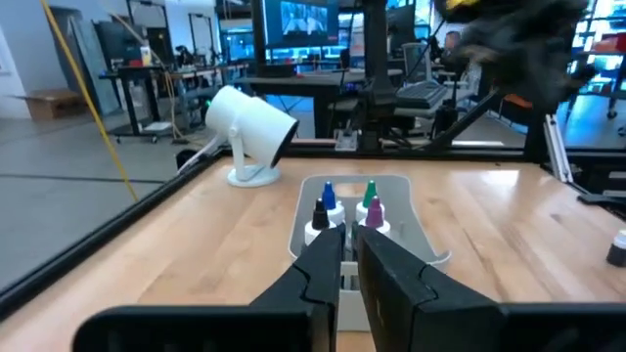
Given the wrist camera frame, should the end effector be moved up or down to point directly at the pale grey plastic tray @ [409, 238]?
(A) down
(B) up
-> (A) down
From the tips of the fingers, how far forward along the approach axis is the pale grey plastic tray @ [409, 238]?
(A) 502 mm
(B) 134 mm
(C) 974 mm
(D) 259 mm
-> (D) 259 mm
How far to the left or right of where the gripper is pointing is the pale grey plastic tray @ [409, 238]?
(A) right: 109 mm
(B) left: 109 mm
-> (A) right: 109 mm
